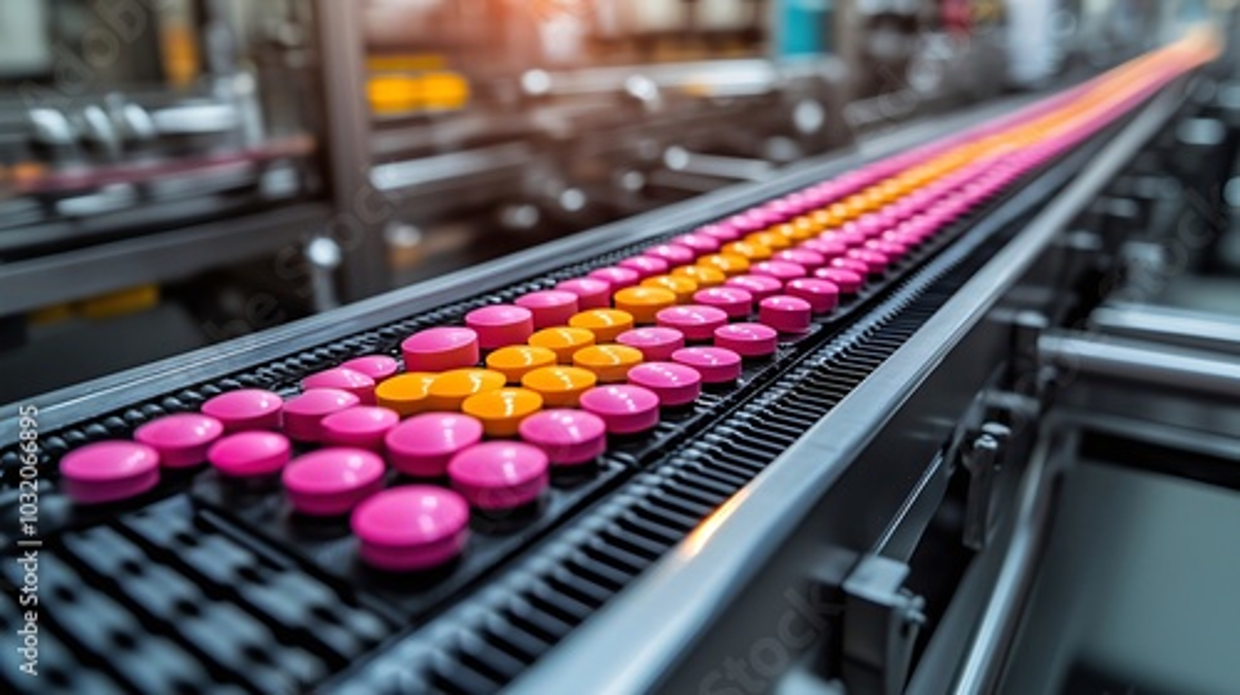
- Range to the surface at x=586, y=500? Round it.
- 0.14 m
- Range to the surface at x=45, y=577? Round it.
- 0.12 m
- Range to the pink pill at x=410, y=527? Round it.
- 0.12 m
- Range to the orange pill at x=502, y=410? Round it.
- 0.14 m
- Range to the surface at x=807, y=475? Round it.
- 0.14 m
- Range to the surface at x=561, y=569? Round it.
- 0.12 m
